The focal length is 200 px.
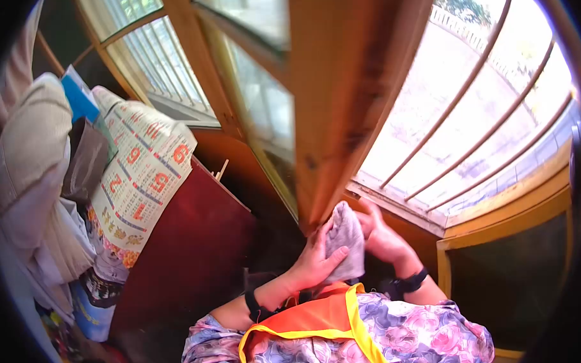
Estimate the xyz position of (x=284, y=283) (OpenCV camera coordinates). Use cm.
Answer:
(-1.0, 18.0, 31.3)

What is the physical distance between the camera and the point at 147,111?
29.1 centimetres

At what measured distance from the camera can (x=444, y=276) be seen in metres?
0.483

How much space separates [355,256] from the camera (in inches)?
12.34

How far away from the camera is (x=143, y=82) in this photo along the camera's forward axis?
34.62 inches

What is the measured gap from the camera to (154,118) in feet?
0.916

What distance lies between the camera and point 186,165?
308 millimetres

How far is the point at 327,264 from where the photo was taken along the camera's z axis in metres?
0.321

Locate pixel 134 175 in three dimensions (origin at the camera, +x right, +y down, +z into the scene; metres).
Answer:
(-0.239, -0.005, 0.232)

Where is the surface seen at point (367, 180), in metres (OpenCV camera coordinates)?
(0.275, -0.003, 0.665)

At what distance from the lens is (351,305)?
0.239 metres

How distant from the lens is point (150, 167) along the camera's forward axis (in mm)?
239
